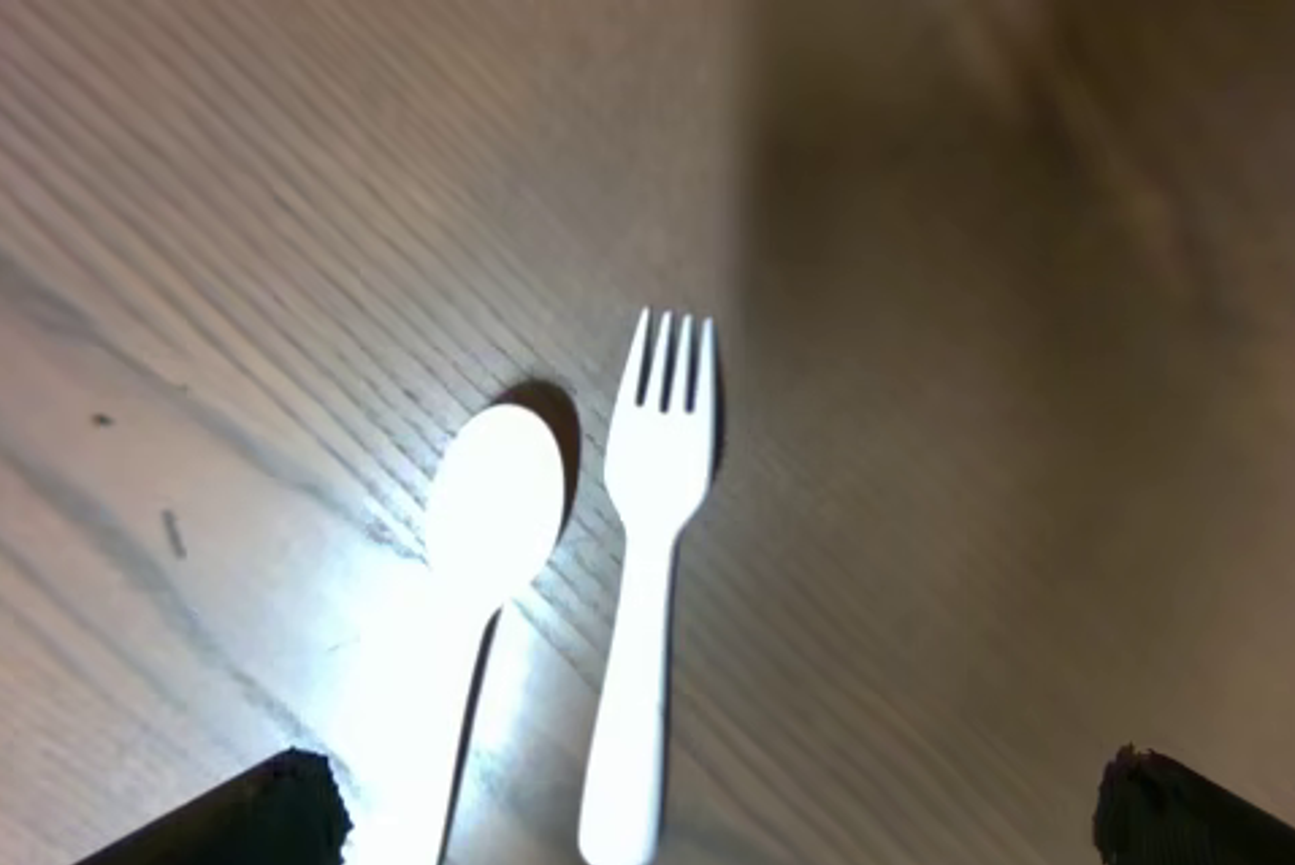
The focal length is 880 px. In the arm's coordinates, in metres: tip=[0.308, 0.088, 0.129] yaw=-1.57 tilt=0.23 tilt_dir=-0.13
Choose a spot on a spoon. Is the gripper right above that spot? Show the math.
Spoon: at (494, 513)
Where the gripper would land: (696, 503)
Error right in the image ≈ -0.052 m
Error up in the image ≈ -0.003 m
Image right, in the arm's axes = (cos(yaw), sin(yaw)) = (cos(-1.57), sin(-1.57)) = (0.001, -1.000)
Image up, in the arm's axes = (-sin(yaw), cos(yaw)) = (1.000, 0.001)
Move = error right × image right + error up × image up = -0.052 × (0.001, -1.000) + (-0.003) × (1.000, 0.001) = (-0.003, 0.052) m
Goal = tip + move = (0.308, 0.088) + (-0.003, 0.052) = (0.305, 0.140) m
Length of the move = √((-0.003)² + 0.052²) = 0.052 m
Lined up (within 0.02 m)? 0.052 ≥ 0.02, so no
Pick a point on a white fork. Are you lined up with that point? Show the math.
White fork: at (662, 418)
Where the gripper would land: (696, 503)
Error right in the image ≈ -0.009 m
Error up in the image ≈ 0.022 m
Image right, in the arm's axes = (cos(yaw), sin(yaw)) = (cos(-1.57), sin(-1.57)) = (0.001, -1.000)
Image up, in the arm's axes = (-sin(yaw), cos(yaw)) = (1.000, 0.001)
Move = error right × image right + error up × image up = -0.009 × (0.001, -1.000) + 0.022 × (1.000, 0.001) = (0.022, 0.009) m
Goal = tip + move = (0.308, 0.088) + (0.022, 0.009) = (0.330, 0.097) m
Length of the move = √(0.022² + 0.009²) = 0.024 m
Lined up (within 0.02 m)? 0.024 ≥ 0.02, so no
